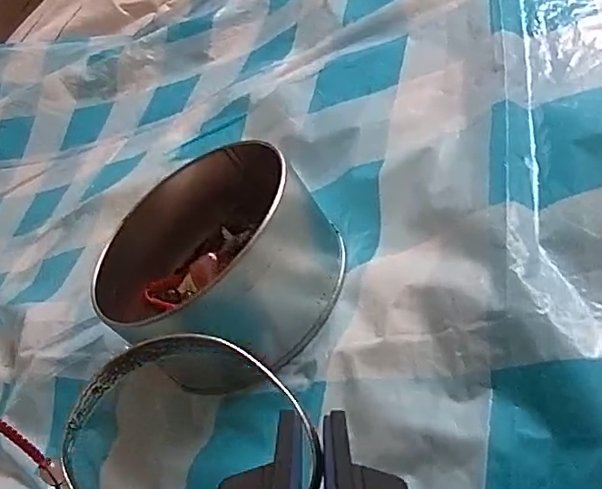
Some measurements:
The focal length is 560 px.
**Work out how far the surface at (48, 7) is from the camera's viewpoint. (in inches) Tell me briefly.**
About 27.9 inches.

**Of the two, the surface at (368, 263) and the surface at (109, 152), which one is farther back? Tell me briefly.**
I think the surface at (109, 152).

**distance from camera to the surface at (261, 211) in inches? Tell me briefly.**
The depth is 10.1 inches.

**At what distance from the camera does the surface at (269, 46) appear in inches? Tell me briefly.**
It's about 17.5 inches away.

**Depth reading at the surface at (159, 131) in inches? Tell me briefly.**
It's about 18.2 inches away.

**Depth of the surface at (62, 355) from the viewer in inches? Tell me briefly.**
The depth is 10.7 inches.

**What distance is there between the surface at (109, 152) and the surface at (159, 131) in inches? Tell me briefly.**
That's roughly 2.4 inches.

